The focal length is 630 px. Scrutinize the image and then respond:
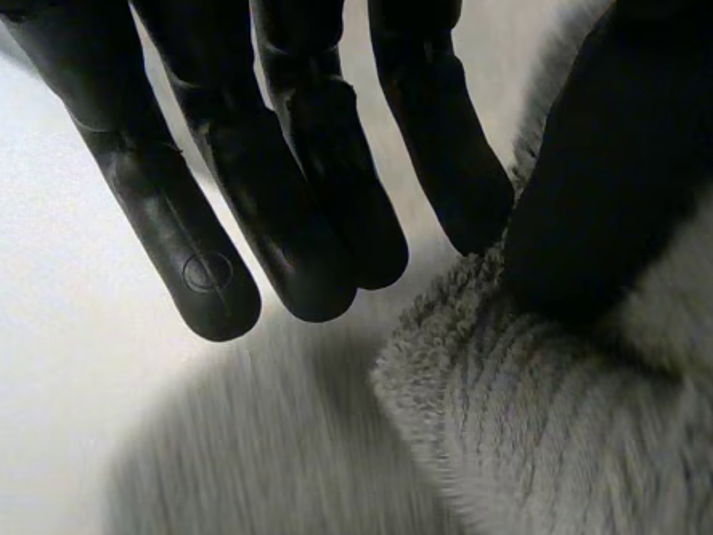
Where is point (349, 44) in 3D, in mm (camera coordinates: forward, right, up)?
(474, -4, 162)

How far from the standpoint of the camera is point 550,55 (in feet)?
1.530

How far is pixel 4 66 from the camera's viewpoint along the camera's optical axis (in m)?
0.471

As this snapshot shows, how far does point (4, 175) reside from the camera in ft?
1.338

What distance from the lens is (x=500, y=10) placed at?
0.462 m

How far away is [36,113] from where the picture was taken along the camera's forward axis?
1.474 feet

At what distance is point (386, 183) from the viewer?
0.497 meters

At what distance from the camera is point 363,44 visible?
0.475 metres

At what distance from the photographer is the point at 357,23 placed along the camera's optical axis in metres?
0.472

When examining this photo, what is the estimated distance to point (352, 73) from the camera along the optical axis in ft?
1.570
